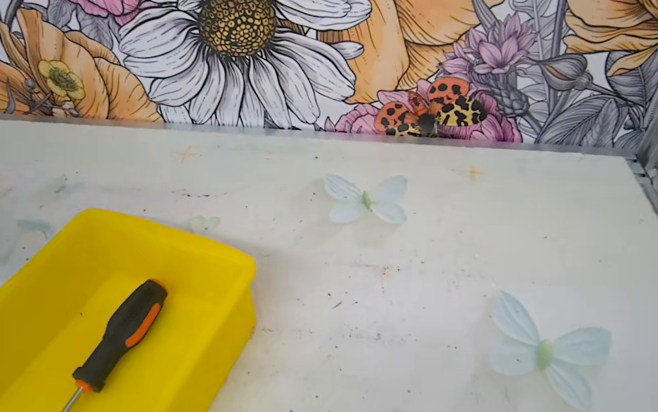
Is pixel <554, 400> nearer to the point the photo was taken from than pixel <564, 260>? yes
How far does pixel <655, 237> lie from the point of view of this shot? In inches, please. 18.2in
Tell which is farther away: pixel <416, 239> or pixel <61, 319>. pixel <416, 239>
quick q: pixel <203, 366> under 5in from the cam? no
